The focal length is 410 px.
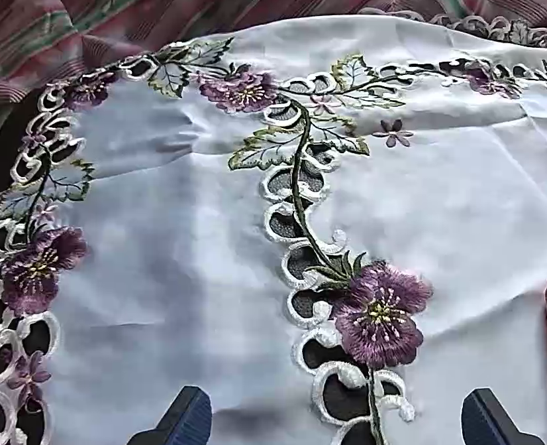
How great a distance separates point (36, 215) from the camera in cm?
23.0

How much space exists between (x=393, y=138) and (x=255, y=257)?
0.455 feet

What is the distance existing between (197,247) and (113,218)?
58 millimetres

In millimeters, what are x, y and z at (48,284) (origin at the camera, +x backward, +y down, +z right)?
(-196, 29, -124)

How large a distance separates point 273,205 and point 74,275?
118 mm

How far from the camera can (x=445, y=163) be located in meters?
0.26

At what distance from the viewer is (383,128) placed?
0.925ft

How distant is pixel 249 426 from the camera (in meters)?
0.15

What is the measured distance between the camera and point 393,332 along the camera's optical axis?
0.585 ft

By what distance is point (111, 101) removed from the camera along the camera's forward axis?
311mm

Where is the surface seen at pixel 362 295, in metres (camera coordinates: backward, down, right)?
(-0.191, 0.035, 0.043)

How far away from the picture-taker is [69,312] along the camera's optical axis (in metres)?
0.19

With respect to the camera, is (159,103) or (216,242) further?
(159,103)

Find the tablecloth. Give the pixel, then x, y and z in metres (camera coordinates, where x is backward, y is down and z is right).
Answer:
(471, 190), at (-0.244, -0.024, 0.128)

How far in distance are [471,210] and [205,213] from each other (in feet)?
0.53

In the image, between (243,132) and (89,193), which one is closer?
(89,193)

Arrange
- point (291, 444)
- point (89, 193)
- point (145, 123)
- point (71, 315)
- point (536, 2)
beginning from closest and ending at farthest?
1. point (291, 444)
2. point (71, 315)
3. point (89, 193)
4. point (145, 123)
5. point (536, 2)

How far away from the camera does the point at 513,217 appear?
0.23 meters
